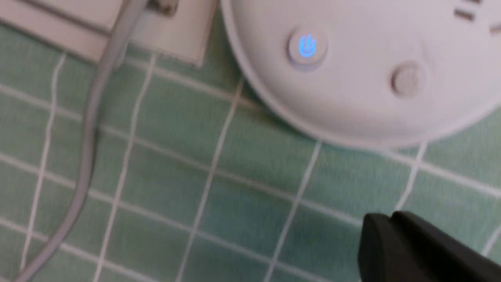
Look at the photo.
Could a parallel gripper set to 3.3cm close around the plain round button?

Yep

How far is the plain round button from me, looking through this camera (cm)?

14.2cm

